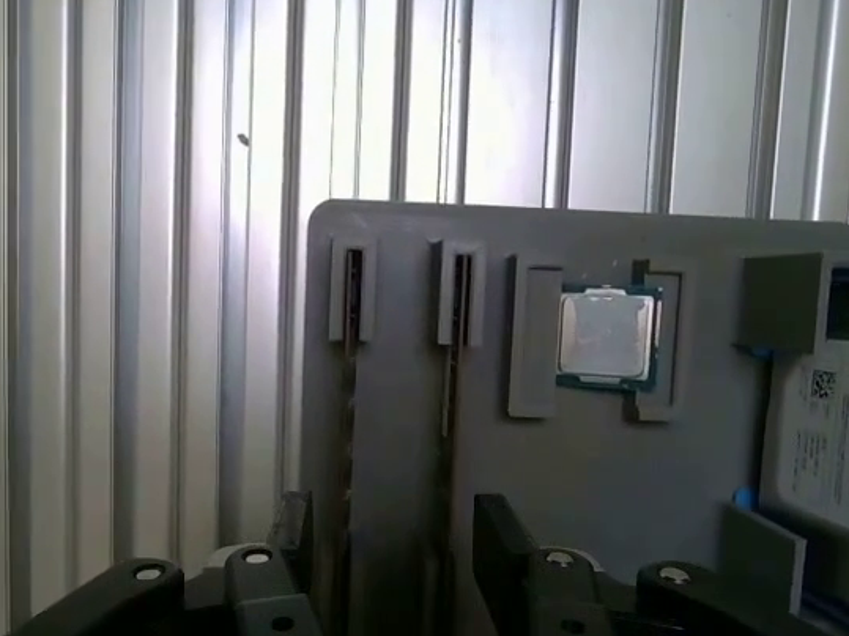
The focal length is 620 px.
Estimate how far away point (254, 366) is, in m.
0.23
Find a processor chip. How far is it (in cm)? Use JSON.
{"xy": [608, 325], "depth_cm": 21.9}
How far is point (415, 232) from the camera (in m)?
0.22
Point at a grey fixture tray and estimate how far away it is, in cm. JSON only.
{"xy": [622, 479], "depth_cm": 23.2}
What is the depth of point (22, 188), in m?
0.23
